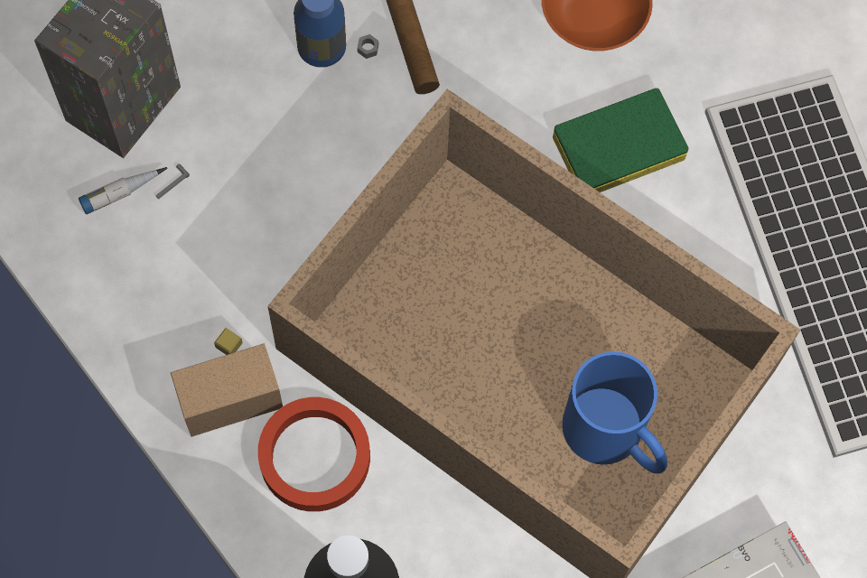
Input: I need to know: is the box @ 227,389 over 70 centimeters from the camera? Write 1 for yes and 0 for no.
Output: 1
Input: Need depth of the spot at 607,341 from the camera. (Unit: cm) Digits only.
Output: 176
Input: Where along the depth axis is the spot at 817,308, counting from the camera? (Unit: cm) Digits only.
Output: 176
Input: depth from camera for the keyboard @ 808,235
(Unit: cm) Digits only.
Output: 178
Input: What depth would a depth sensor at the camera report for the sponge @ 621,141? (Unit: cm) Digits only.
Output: 180
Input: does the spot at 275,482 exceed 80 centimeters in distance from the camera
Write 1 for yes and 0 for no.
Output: 1
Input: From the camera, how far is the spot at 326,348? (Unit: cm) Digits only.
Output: 163
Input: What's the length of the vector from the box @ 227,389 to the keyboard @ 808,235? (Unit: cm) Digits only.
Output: 56
